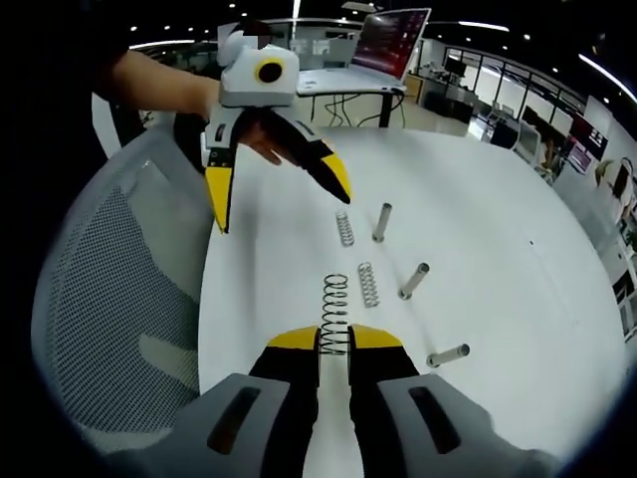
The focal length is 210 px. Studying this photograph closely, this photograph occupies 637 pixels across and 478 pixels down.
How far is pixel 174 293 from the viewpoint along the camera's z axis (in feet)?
0.659

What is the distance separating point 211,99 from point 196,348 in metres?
0.297

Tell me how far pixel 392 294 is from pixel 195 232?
0.275 meters

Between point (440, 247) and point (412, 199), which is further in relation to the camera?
point (412, 199)

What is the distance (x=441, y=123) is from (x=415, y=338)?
4410 mm

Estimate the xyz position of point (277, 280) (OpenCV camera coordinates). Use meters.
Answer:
(-0.057, 0.052, 0.232)

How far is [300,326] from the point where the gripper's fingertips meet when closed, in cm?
8.4

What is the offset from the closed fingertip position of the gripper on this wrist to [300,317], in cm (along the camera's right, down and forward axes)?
(-3.2, 2.3, 7.9)

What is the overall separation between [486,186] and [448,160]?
0.405ft

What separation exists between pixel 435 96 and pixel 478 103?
1374 millimetres

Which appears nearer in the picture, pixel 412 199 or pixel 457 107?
pixel 412 199

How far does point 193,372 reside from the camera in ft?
0.566

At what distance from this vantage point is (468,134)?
3144mm

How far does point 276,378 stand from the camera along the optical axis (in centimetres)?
6.0

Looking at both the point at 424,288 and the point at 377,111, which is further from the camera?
the point at 377,111

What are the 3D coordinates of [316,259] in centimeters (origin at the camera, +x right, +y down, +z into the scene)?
(-1.3, 3.0, 25.4)

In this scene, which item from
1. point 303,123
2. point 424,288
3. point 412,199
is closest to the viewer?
point 303,123

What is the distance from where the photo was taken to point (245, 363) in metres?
0.165

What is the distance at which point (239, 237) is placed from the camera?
27.1 cm

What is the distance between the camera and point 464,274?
0.241 meters

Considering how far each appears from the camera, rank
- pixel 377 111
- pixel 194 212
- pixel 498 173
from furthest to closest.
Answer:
pixel 377 111, pixel 498 173, pixel 194 212

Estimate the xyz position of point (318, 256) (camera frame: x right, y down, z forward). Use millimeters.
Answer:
(-10, 27, 257)

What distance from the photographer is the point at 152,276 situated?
0.177m

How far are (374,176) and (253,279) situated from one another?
28.1 centimetres

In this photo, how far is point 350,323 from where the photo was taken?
0.660ft

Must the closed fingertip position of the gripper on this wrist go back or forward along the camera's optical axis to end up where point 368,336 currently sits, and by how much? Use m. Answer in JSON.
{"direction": "back", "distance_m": 0.031}

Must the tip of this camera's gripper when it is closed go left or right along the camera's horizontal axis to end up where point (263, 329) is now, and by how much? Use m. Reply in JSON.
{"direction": "left", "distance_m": 0.069}
